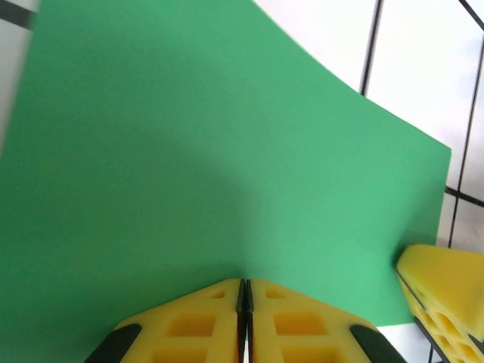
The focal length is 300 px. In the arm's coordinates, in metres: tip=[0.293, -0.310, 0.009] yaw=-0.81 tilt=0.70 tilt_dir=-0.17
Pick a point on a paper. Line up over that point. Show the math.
Paper: pixel (227, 152)
Going straight down, the gripper lands at: (240, 289)
Offset right in the image ≈ -0.005 m
Offset up in the image ≈ 0.044 m
Image right, in the arm's axes = (cos(yaw), sin(yaw)) = (cos(-0.81), sin(-0.81)) = (0.689, -0.724)
Image up, in the arm's axes = (-sin(yaw), cos(yaw)) = (0.724, 0.689)
Move = offset right × image right + offset up × image up = -0.005 × (0.689, -0.724) + 0.044 × (0.724, 0.689) = (0.028, 0.034) m
New position = tip + move = (0.293, -0.310) + (0.028, 0.034) = (0.321, -0.276) m
Length of the move = √(0.028² + 0.034²) = 0.044 m
Lined up already (within 0.02 m)? 0.044 ≥ 0.02, so no
